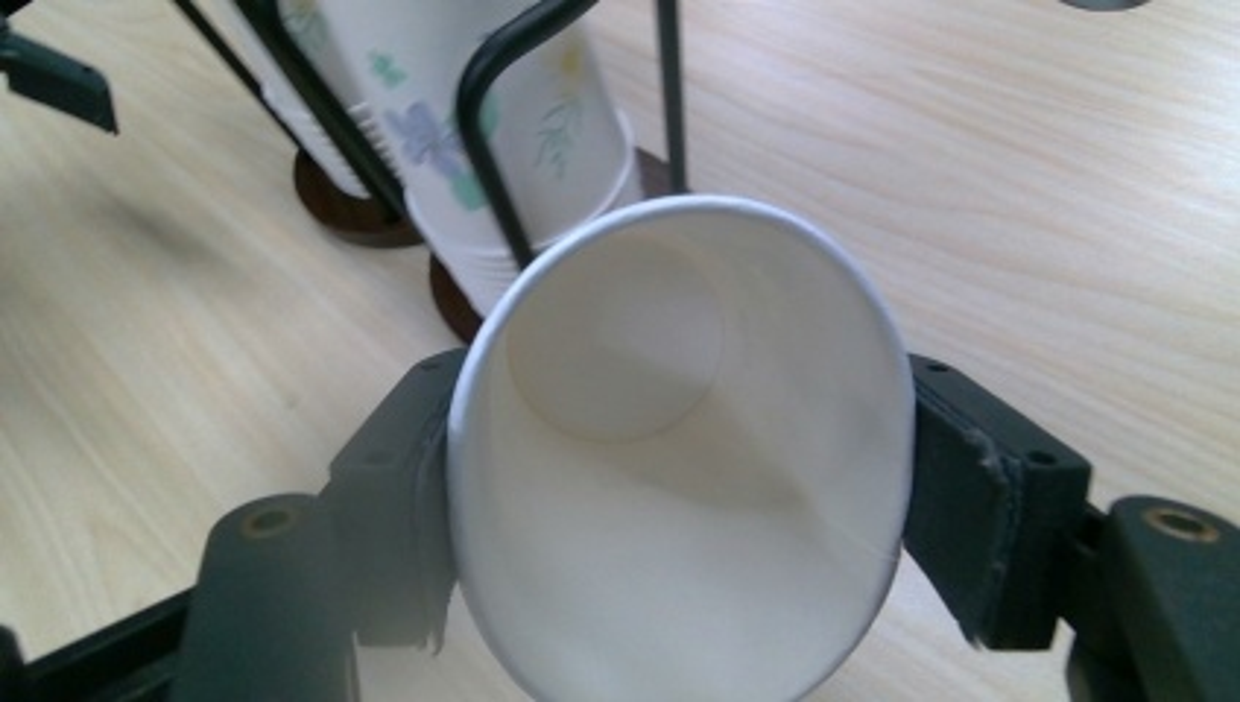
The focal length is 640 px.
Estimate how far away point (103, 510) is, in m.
0.237
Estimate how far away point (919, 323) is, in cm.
21.8
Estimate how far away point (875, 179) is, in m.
0.247
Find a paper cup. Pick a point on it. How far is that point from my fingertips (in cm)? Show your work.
Where the fingertips would meet: pixel (669, 387), depth ~ 11.2 cm
Paper cup: pixel (682, 416), depth ~ 15.3 cm
Forward = object depth - fingertip depth = 15.3 - 11.2 = 4.1 cm
Right of the fingertips ~ 0.6 cm
Down from the fingertips ~ 0.9 cm
Straight-line distance = sqrt(forward**2 + right**2 + down**2) = sqrt(4.1**2 + 0.6**2 + 0.9**2) = 4.2 cm
